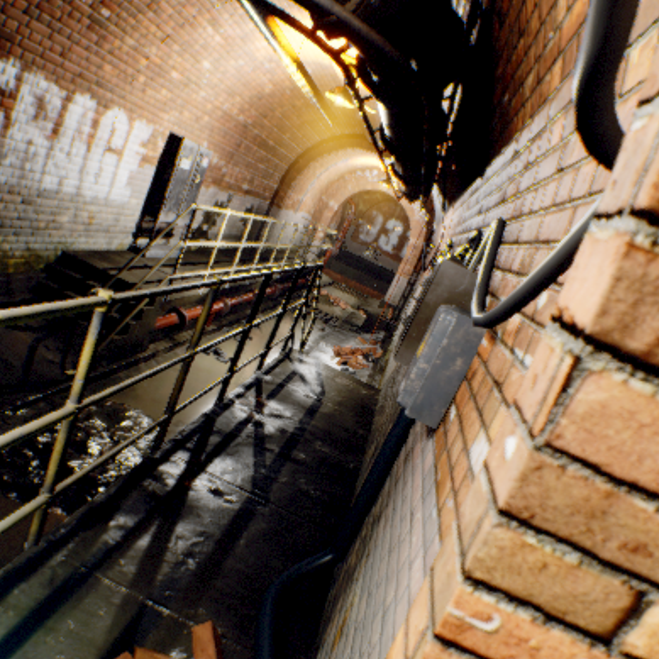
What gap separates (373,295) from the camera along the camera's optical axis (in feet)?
113

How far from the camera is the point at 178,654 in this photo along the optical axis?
6.97ft

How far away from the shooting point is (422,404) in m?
1.92

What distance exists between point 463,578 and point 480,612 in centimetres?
4

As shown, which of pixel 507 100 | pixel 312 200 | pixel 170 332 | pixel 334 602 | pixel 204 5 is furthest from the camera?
pixel 312 200

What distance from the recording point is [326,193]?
2127cm

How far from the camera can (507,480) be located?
477mm

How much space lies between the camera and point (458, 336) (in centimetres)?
187

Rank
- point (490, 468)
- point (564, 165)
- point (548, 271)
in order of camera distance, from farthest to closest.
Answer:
point (564, 165), point (548, 271), point (490, 468)

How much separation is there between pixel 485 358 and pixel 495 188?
1546mm

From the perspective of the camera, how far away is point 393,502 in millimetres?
2201

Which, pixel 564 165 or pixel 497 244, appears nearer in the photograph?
pixel 564 165

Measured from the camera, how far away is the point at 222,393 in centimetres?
480

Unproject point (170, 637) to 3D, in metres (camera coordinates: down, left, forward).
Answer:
(1.34, 0.69, 2.19)

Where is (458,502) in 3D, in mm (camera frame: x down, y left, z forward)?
(421, -310, 1265)

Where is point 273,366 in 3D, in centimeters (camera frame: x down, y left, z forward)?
(48, 66, 639)

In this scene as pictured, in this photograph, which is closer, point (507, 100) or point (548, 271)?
point (548, 271)

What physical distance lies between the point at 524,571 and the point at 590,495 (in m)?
0.09

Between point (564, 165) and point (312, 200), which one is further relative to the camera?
point (312, 200)

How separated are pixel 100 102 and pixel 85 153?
618mm

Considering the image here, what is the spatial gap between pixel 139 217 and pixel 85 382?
723 cm

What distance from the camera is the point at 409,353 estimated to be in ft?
7.59

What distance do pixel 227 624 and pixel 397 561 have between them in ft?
4.01
